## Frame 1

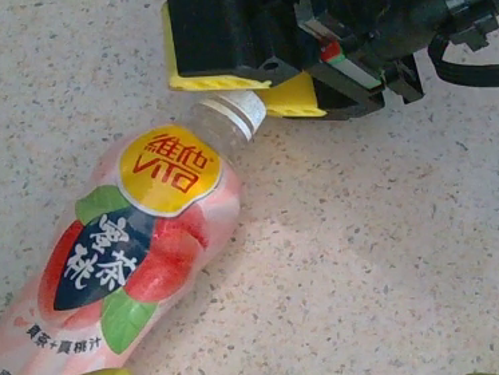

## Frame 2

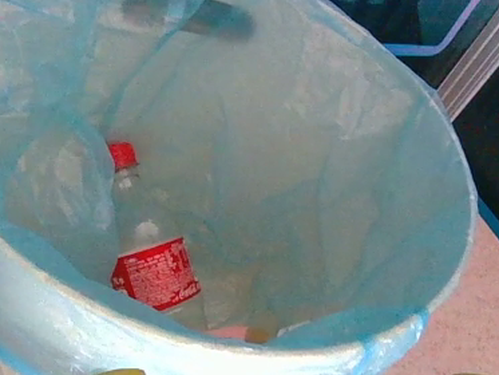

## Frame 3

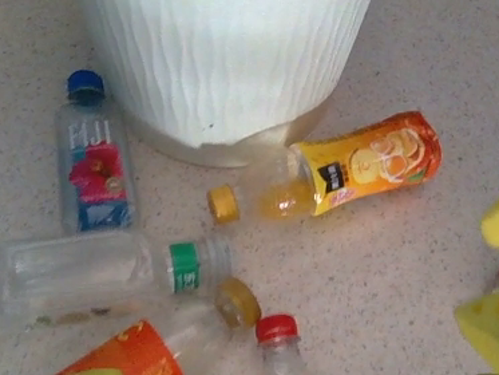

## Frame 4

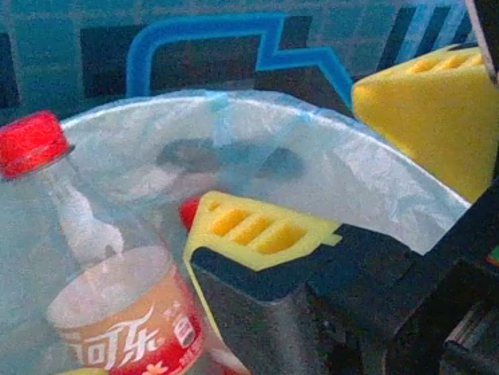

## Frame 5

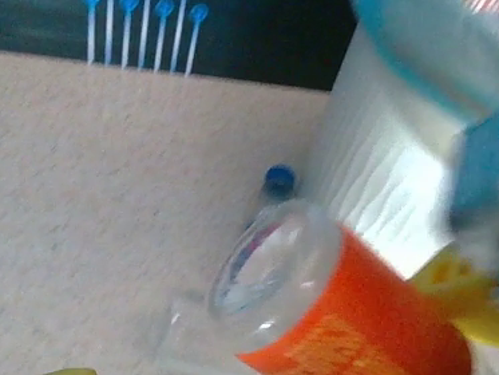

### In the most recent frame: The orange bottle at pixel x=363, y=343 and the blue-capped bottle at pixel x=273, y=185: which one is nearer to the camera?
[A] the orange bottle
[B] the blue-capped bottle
[A] the orange bottle

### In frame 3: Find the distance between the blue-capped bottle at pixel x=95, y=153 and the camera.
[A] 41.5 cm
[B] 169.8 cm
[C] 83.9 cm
[A] 41.5 cm

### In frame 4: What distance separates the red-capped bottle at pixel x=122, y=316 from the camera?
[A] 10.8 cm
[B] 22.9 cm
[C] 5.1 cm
[B] 22.9 cm

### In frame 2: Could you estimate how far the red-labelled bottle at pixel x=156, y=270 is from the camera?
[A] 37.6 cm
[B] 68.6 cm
[A] 37.6 cm

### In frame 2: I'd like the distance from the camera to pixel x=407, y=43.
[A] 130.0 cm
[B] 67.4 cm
[B] 67.4 cm

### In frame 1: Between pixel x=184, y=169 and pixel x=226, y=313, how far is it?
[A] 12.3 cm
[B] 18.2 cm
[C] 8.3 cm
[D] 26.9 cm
[C] 8.3 cm

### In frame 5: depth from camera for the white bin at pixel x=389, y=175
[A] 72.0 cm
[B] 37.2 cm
[B] 37.2 cm

